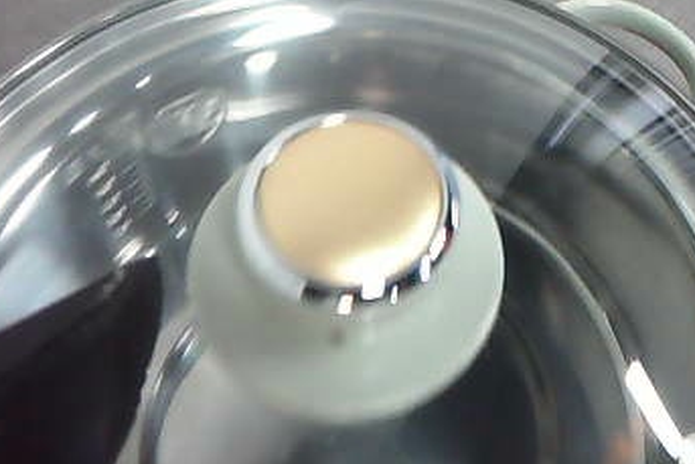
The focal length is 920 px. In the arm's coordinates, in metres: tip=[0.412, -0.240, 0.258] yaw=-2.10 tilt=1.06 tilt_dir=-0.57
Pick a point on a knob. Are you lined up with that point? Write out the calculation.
Knob: at (347, 286)
Going straight down, the gripper lands: below the image
Offset right in the image ≈ -0.022 m
Offset up in the image ≈ 0.029 m
Image right, in the arm's axes = (cos(yaw), sin(yaw)) = (cos(-2.10), sin(-2.10)) = (-0.505, -0.863)
Image up, in the arm's axes = (-sin(yaw), cos(yaw)) = (0.863, -0.505)
Move = offset right × image right + offset up × image up = -0.022 × (-0.505, -0.863) + 0.029 × (0.863, -0.505) = (0.036, 0.004) m
New position = tip + move = (0.412, -0.240) + (0.036, 0.004) = (0.448, -0.236) m
Length of the move = √(0.036² + 0.004²) = 0.036 m
Lined up (within 0.02 m)? 0.036 ≥ 0.02, so no
